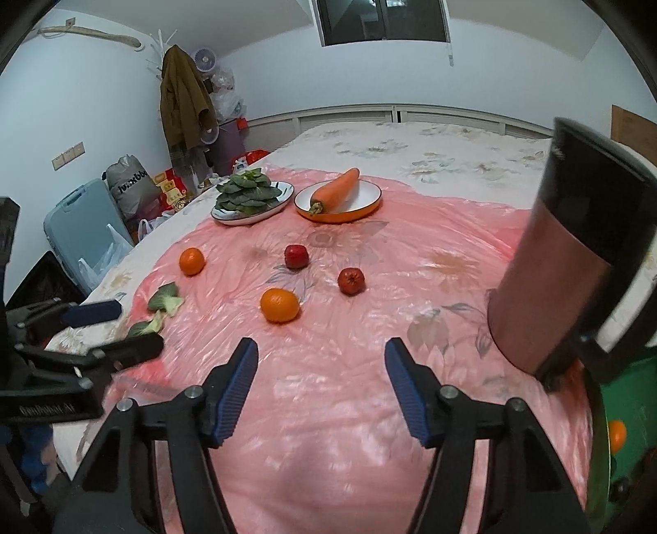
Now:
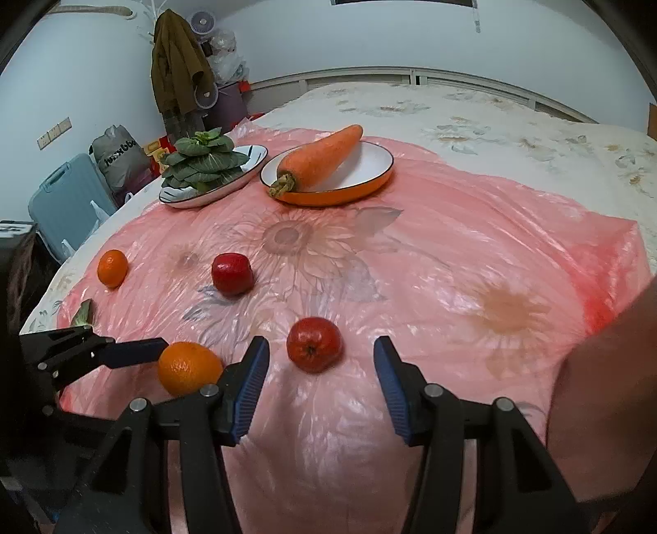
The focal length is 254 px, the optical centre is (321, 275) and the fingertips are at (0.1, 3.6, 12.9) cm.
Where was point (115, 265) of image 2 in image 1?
[197, 258]
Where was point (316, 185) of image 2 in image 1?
[335, 209]
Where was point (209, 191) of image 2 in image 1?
[257, 213]
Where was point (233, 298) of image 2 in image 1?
[297, 270]
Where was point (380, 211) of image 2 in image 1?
[375, 223]
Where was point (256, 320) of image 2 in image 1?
[315, 277]
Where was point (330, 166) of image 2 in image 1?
[342, 197]
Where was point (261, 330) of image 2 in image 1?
[320, 281]
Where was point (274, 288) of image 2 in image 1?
[322, 262]
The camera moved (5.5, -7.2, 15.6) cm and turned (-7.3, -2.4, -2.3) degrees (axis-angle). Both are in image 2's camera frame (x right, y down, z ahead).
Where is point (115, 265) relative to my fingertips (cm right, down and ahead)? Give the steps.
In image 1: (197, 258)
Lens distortion: too large to triangulate
Depth ≈ 21.7 cm
Right of the camera ≈ -23.4 cm
Down from the camera ≈ -1.1 cm
Offset = (right, down, depth) − fingertips = (-23.4, -1.1, 21.7) − (0.1, 3.6, 12.9) = (-23.5, -4.7, 8.8) cm
Would closing now pinch that exact spot? no
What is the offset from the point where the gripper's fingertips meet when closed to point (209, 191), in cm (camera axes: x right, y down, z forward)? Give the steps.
In image 1: (257, 213)
Lens distortion: too large to triangulate
Depth ≈ 29.7 cm
Right of the camera ≈ -14.7 cm
Down from the camera ≈ -11.1 cm
Offset = (right, down, depth) − fingertips = (-14.7, -11.1, 29.7) − (0.1, 3.6, 12.9) = (-14.8, -14.7, 16.8) cm
Would closing now pinch that exact spot? no
